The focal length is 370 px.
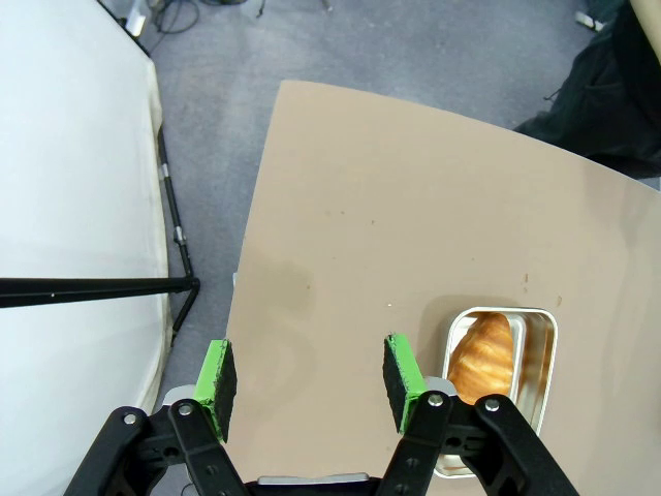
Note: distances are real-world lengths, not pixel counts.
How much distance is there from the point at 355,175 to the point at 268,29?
1.652 metres

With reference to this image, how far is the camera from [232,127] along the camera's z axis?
159.9 cm

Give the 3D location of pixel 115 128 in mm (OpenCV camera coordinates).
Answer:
(-791, -486, 1224)

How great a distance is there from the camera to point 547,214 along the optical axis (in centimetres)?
39.9

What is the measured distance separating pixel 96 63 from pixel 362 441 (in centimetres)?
142.7

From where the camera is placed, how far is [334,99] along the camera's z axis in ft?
1.346

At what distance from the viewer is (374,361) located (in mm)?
389

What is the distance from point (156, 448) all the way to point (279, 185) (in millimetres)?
341

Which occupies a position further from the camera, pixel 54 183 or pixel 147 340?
pixel 147 340

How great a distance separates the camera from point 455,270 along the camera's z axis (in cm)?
39.5

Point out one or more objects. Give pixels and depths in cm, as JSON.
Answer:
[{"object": "white panel", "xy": [62, 207], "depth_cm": 88.0}]

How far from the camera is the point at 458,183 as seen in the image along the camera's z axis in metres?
0.402

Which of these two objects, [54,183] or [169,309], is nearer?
[54,183]

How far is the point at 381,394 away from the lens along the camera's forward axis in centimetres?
38.6

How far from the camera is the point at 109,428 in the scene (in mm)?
84

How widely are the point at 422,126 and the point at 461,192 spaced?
3.48 inches

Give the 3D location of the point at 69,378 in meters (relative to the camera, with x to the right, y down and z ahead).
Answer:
(-0.723, 0.350, 0.863)

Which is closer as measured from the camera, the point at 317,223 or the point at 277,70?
the point at 317,223
